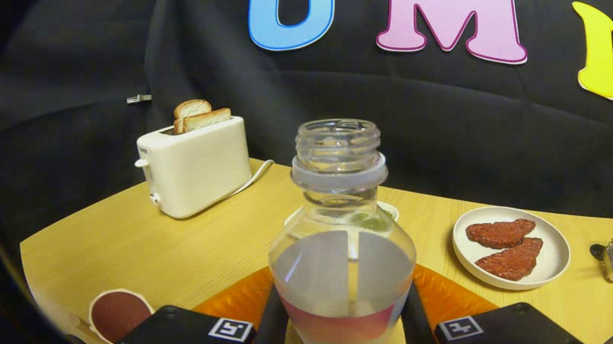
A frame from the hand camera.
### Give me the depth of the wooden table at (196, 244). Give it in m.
about 0.365 m

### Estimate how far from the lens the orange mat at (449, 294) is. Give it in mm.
about 91 mm

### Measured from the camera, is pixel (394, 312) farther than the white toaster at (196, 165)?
no

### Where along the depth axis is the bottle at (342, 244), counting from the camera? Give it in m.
about 0.089 m

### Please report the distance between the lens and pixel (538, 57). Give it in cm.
about 31.2 cm

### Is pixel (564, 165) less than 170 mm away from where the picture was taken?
no

